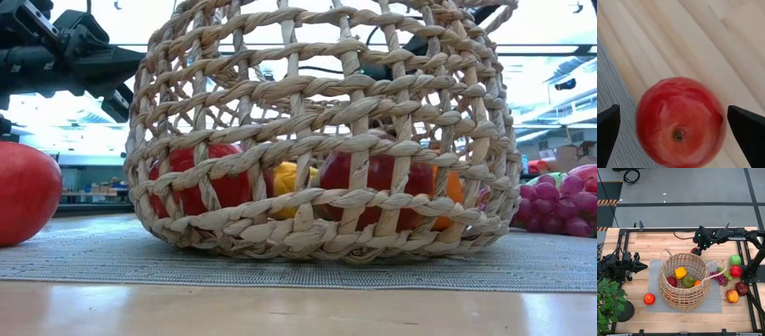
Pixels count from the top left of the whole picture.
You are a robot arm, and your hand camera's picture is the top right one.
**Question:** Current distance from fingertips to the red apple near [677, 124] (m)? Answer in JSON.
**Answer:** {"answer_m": 0.009}

